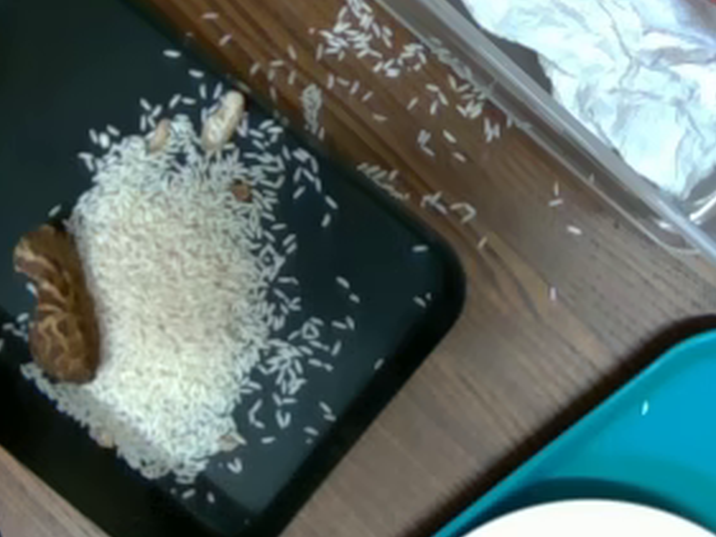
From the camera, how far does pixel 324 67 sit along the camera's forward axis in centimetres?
36.4

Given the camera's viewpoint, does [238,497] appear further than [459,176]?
Yes

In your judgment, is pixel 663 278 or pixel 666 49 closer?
pixel 666 49

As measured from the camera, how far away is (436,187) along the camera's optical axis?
1.186ft

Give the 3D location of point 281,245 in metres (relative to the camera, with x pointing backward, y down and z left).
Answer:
(-0.371, -0.010, 0.034)

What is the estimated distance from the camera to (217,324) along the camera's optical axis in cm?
37.8

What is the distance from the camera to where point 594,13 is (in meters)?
0.30

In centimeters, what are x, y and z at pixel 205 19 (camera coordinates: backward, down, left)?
(-37.0, -11.1, 6.8)

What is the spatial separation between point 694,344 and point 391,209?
0.461ft

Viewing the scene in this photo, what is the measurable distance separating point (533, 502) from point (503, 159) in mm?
152

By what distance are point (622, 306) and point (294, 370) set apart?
0.485 feet

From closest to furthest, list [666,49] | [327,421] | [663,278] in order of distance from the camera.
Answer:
[666,49], [663,278], [327,421]

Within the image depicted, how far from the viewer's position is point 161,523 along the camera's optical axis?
1.273ft

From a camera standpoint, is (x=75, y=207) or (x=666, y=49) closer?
(x=666, y=49)

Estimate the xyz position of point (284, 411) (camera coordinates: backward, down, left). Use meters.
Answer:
(-0.379, 0.064, 0.033)

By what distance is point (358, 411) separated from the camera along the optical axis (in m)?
0.37

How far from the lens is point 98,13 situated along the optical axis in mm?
373

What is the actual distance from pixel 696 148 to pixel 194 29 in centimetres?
22.0

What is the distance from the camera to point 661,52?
0.989 feet

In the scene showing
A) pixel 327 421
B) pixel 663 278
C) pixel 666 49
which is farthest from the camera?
pixel 327 421

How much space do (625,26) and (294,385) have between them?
206 mm

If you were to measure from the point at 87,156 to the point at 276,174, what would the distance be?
0.286 ft

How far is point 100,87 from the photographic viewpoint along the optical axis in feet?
1.23
